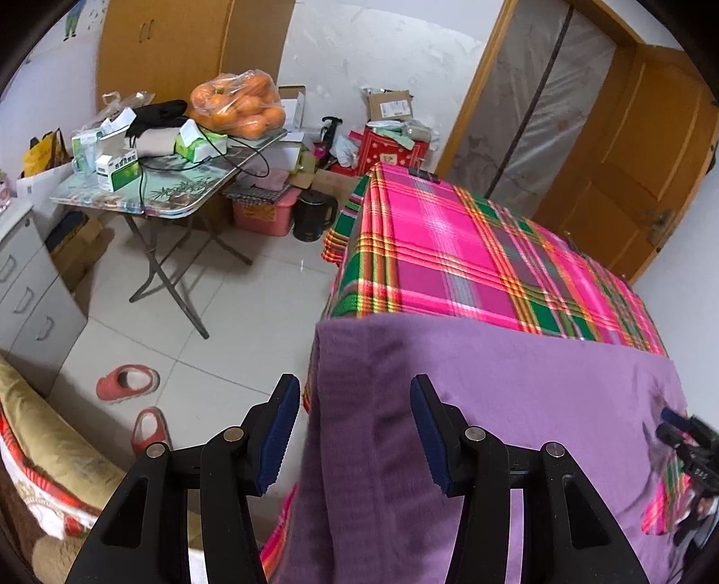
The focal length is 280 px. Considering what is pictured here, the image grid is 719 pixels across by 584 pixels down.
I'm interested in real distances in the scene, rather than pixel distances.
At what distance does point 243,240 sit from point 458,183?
4.527 feet

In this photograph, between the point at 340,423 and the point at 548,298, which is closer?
the point at 340,423

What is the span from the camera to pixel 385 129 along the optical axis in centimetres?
102.8

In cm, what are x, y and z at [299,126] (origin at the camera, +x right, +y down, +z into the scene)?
(-30.8, -96.2, 120.9)

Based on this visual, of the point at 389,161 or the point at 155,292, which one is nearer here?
the point at 155,292

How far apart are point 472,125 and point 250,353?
1698 millimetres

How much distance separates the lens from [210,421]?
69.6cm

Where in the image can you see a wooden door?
(638, 179)

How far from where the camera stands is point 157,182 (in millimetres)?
438

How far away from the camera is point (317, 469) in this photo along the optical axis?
109 mm

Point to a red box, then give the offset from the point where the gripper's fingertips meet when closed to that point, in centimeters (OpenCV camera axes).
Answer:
(391, 150), offset (14.7, -72.4, 93.4)

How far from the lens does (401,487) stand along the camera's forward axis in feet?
0.345

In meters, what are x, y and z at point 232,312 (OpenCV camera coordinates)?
(-0.468, 0.015, 0.962)

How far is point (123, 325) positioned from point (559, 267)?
1.276m

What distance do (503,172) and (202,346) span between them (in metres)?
1.939

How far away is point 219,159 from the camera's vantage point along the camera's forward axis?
544mm

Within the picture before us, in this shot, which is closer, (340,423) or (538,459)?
(538,459)

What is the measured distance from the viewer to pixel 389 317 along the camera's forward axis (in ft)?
0.506

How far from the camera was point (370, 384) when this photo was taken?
0.131 meters

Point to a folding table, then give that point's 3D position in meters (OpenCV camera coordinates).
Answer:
(148, 202), at (-0.402, -0.203, 0.389)

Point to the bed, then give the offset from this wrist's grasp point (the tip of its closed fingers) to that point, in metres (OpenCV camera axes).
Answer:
(449, 251), offset (0.088, -0.090, 0.122)
